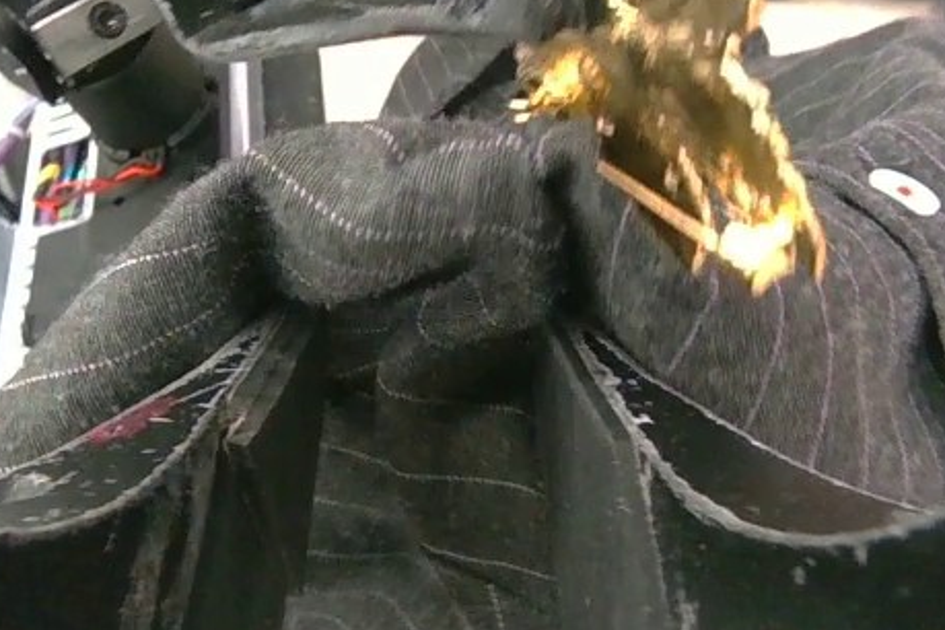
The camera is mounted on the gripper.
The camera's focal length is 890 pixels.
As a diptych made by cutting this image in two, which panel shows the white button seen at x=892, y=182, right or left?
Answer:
Right.
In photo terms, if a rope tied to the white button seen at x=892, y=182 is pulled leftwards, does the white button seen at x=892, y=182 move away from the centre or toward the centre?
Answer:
Toward the centre.
